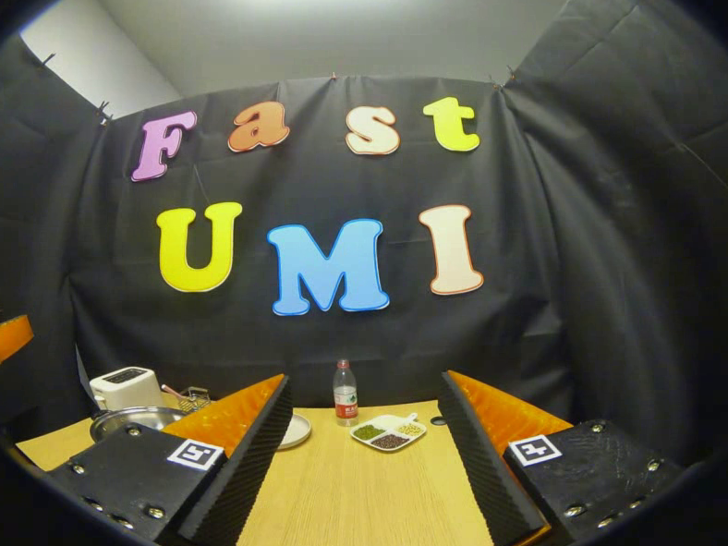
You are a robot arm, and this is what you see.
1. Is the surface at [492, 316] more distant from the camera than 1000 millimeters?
no
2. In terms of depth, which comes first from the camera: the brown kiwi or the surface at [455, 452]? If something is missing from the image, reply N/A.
N/A
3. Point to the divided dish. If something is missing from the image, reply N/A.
[388, 432]
